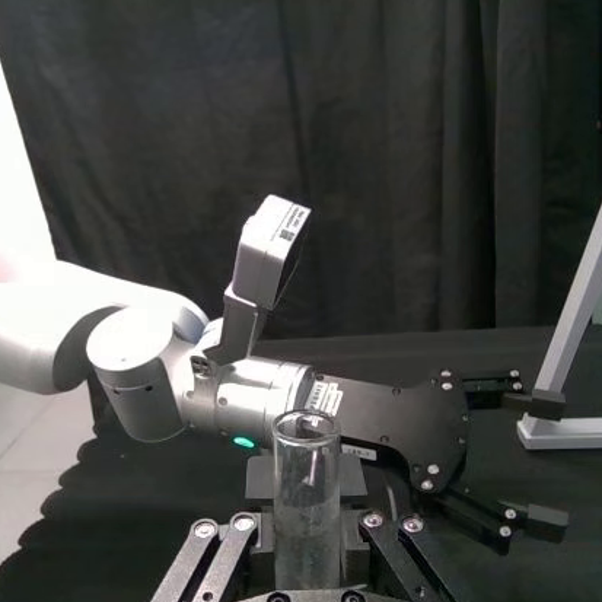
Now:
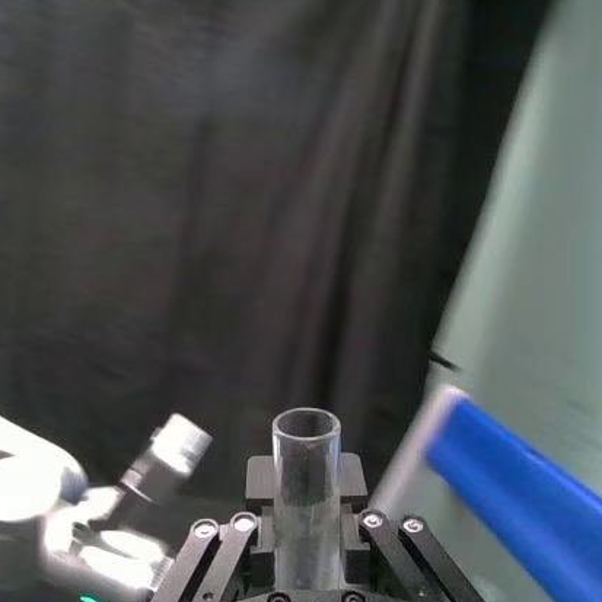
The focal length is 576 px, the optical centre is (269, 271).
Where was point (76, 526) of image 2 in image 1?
[195, 361]
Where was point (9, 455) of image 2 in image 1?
[122, 307]
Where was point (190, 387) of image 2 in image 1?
[338, 238]
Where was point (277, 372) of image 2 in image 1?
[427, 197]
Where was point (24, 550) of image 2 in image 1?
[154, 398]
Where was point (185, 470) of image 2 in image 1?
[289, 255]
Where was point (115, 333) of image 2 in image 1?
[248, 203]
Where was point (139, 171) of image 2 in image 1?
[221, 23]
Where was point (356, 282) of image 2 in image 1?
[496, 58]
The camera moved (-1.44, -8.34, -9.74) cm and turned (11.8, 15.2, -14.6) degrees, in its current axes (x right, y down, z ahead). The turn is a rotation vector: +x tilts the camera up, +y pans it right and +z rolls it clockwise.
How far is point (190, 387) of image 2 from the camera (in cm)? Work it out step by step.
In image 1: (338, 238)
Lens distortion: small
Corrected for the turn = (338, 238) rotated by (-11.8, -15.2, 14.6) degrees = (176, 356)
Shift in y = 356 - 387 = -31 px
Pixels from centre = 356 - 271 = 85 px
Depth = (focal length * move down - pixels from centre * move ahead) / shift = (576 * (-8.34) - 85 * (-9.74)) / (-31) = (-4803.84 - (-827.9)) / (-31) = -3975.94 / (-31) = 128.3 cm
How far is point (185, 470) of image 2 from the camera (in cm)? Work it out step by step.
In image 1: (289, 255)
Lens distortion: small
Corrected for the turn = (289, 255) rotated by (-11.8, -15.2, 14.6) degrees = (122, 361)
Shift in y = 361 - 470 = -109 px
Pixels from centre = 361 - 271 = 90 px
Depth = (focal length * move down - pixels from centre * move ahead) / shift = (576 * (-8.34) - 90 * (-9.74)) / (-109) = (-4803.84 - (-876.6)) / (-109) = -3927.24 / (-109) = 36.0 cm
